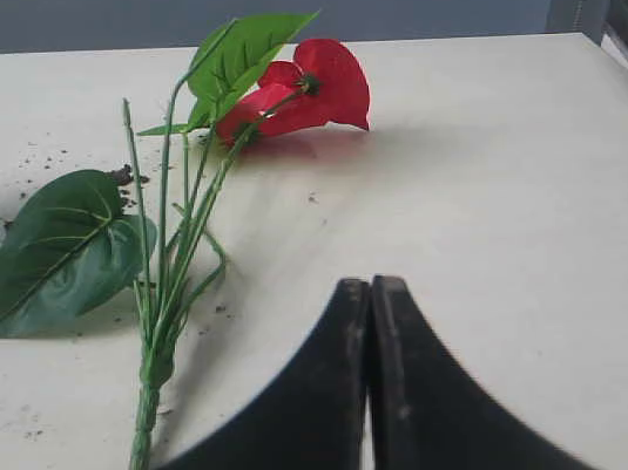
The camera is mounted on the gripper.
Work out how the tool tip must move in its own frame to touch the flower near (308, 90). It's 4.9 cm to the left, 3.6 cm down and 36.5 cm forward.
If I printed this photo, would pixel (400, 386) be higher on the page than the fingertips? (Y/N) N.
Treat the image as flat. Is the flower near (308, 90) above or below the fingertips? In the image, the flower near (308, 90) is above the fingertips.
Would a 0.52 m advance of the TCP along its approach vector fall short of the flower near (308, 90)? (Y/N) N
